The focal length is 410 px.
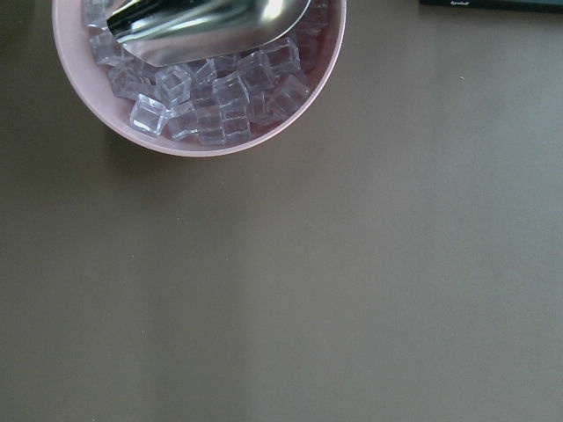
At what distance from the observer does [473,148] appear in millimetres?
362

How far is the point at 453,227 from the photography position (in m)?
0.363

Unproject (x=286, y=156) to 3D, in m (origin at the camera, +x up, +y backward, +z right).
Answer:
(0.048, -0.366, 0.003)

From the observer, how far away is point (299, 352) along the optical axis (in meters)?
0.369

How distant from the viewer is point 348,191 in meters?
0.365

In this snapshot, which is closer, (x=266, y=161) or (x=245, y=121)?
(x=245, y=121)

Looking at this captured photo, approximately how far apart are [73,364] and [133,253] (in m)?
0.117

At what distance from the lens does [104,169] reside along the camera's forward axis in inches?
14.58

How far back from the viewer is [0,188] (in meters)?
0.373

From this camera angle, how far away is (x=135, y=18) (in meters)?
0.282

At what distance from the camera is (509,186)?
1.187 ft

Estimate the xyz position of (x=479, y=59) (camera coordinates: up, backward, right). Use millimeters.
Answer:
(134, -361, 175)

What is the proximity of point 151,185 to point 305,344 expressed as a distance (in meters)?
0.201

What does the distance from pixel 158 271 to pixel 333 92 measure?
0.226m

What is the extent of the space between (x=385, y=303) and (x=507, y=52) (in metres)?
0.249

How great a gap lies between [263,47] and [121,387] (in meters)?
0.321

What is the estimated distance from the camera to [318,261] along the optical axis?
367 millimetres

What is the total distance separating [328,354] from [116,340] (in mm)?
194

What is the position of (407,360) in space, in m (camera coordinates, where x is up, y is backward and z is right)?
(-0.136, -0.366, 0.113)

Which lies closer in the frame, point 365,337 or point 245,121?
point 245,121
